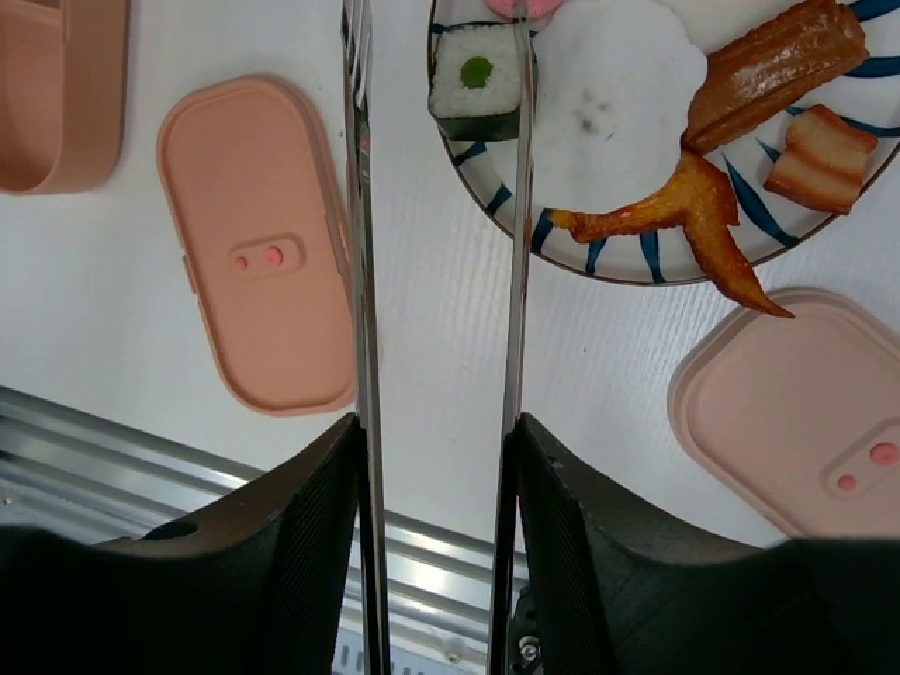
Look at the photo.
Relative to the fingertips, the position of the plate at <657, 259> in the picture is higher.
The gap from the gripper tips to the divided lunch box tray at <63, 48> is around 27 cm.
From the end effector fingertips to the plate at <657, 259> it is 16 cm.
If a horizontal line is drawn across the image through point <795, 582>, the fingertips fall above it.
